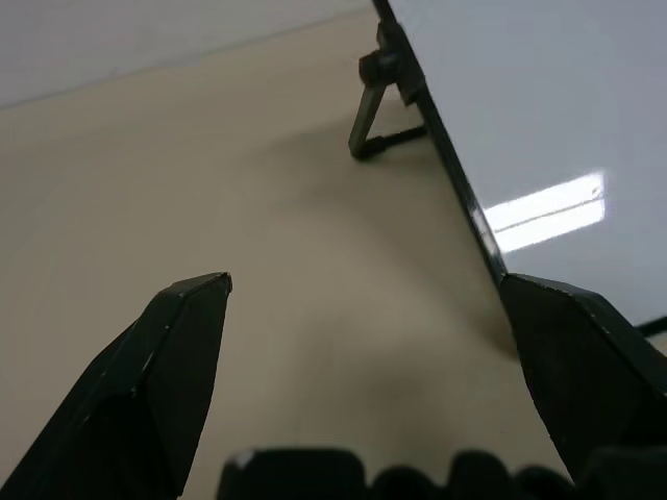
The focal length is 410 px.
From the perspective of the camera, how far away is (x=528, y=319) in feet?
0.293

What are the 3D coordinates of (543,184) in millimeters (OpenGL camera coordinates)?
(77, 24, -149)

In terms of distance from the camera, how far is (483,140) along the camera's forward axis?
0.153 meters

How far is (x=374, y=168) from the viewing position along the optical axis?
0.794ft

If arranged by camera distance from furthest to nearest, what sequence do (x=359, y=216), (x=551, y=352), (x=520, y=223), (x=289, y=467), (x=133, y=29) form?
(x=133, y=29) → (x=359, y=216) → (x=520, y=223) → (x=551, y=352) → (x=289, y=467)

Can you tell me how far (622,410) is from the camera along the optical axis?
2.51 inches

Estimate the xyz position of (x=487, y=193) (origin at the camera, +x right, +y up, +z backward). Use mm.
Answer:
(55, 21, -148)

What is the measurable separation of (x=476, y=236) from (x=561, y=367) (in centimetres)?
7.2

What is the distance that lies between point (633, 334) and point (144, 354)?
3.11 inches

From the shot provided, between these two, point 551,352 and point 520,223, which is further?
point 520,223

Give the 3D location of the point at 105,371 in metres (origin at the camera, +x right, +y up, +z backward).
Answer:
(-0.034, -0.018, -0.061)

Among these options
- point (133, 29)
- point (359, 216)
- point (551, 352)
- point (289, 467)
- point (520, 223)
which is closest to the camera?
point (289, 467)

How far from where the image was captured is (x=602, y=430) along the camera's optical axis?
0.222 feet

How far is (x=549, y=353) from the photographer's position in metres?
0.081

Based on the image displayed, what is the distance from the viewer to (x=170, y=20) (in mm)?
349

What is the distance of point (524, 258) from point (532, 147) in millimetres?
44

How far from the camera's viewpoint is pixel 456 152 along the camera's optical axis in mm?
152

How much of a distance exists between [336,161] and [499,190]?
0.402 feet

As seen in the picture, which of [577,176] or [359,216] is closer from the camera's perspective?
[577,176]

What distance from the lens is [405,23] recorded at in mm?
167

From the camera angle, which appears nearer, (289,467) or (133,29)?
(289,467)

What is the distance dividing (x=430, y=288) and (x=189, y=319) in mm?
133
